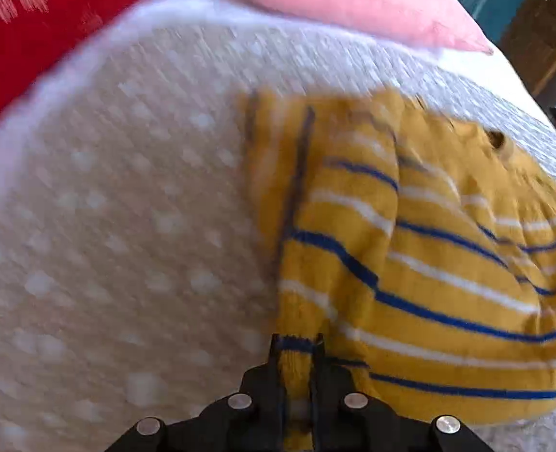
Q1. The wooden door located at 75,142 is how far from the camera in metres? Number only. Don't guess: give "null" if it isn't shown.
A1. null

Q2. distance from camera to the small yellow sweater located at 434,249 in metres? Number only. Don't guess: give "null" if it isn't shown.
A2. 0.134

